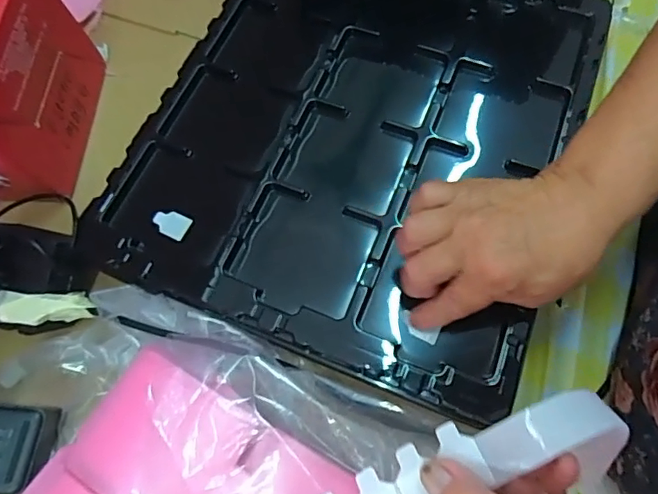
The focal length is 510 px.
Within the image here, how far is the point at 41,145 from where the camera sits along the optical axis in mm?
435

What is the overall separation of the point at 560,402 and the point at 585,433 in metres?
0.015

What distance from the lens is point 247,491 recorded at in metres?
0.335

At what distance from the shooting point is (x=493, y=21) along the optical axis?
441 mm

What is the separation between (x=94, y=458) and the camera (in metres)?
0.342

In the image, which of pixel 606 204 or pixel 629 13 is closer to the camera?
pixel 606 204

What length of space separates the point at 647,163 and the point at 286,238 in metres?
0.394

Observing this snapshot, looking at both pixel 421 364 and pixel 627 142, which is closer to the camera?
pixel 627 142

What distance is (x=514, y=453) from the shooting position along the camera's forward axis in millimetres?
227

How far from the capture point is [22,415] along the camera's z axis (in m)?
0.385

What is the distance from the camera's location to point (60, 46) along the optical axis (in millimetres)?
445

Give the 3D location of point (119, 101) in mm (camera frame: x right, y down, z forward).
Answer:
(-229, -164, 573)

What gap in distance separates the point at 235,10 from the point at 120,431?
35.0 centimetres

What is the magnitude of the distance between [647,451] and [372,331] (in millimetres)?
177

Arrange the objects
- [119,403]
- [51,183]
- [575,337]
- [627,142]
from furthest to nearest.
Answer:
[51,183], [575,337], [119,403], [627,142]

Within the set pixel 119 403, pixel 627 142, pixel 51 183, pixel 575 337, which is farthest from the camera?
pixel 51 183

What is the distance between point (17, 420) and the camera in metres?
0.382

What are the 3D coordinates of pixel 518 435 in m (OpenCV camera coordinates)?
(0.083, 0.080, 0.228)

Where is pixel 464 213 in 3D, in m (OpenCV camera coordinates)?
(0.085, -0.022, 0.312)

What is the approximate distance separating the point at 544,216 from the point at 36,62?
0.403m

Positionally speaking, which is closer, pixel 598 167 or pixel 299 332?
pixel 598 167

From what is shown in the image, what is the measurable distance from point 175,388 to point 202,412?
2.3 centimetres

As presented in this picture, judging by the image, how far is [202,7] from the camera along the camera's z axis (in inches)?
21.87
